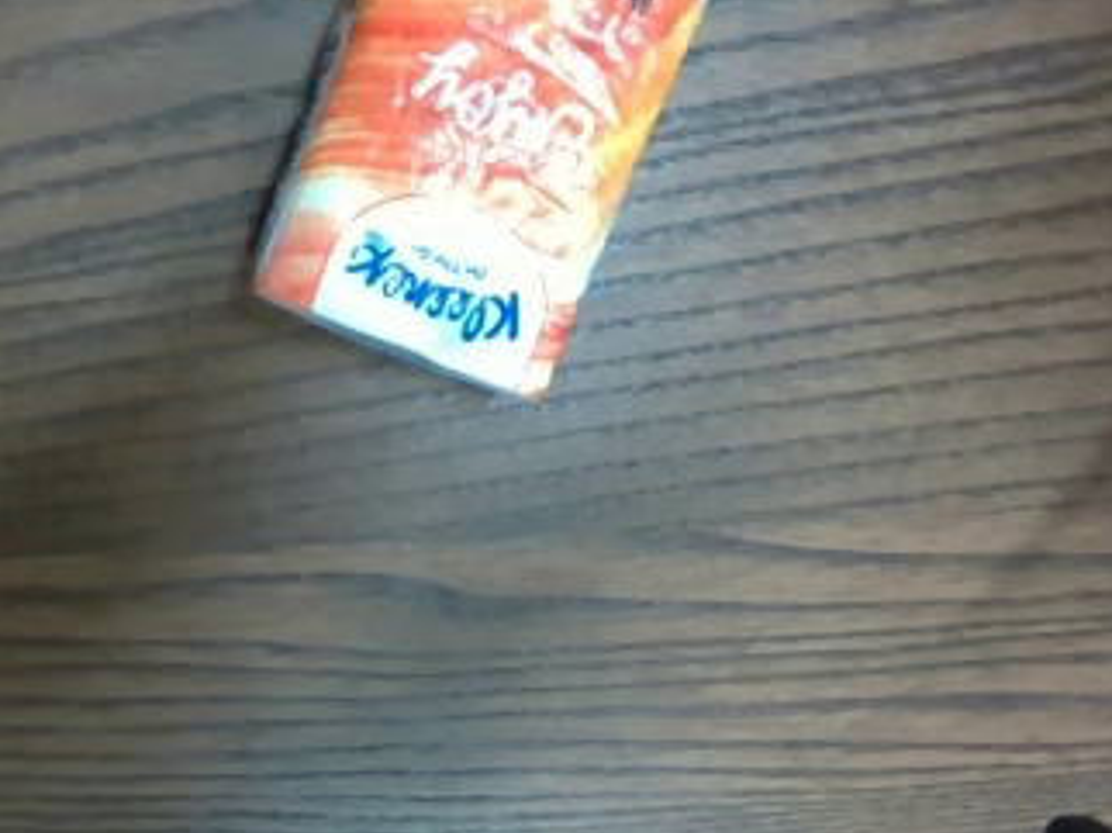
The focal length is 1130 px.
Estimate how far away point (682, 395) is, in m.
0.221
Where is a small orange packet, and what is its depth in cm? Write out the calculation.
Pixel: (516, 32)
Opposite edges: (321, 66), (621, 189)
Apparent size = √((621 − 321)² + (189 − 66)²) = 324 px
Physical size ≈ 5.3 cm
Distance from the camera = focal length × physical size / apparent size = 1130 × 5.3 / 324 = 18.5 cm
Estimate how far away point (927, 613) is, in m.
0.232
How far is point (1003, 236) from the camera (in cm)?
22.0
